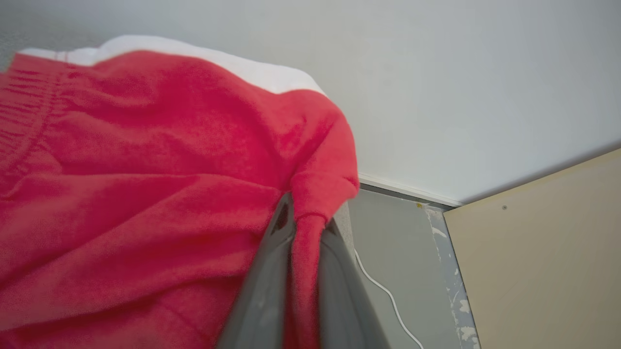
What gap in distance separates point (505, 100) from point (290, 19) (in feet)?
1.437

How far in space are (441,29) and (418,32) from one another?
34 millimetres

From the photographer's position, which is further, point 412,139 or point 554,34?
point 412,139

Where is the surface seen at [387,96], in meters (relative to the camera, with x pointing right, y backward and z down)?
(0.142, -0.441, -0.179)

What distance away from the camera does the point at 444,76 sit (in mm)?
409

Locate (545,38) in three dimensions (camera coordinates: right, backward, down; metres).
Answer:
(0.370, -0.356, -0.245)

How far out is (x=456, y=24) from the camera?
0.338 metres

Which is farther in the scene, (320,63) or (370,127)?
(370,127)

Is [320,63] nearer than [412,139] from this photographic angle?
Yes

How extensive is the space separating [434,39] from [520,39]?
0.141 m

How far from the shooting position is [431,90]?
43.5 cm

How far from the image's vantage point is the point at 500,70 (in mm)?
403

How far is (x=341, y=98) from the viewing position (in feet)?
1.442

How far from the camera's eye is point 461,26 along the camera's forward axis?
34.0 cm

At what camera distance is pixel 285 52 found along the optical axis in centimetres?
36.4

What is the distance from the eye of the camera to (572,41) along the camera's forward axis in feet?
1.174

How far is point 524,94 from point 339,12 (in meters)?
0.405
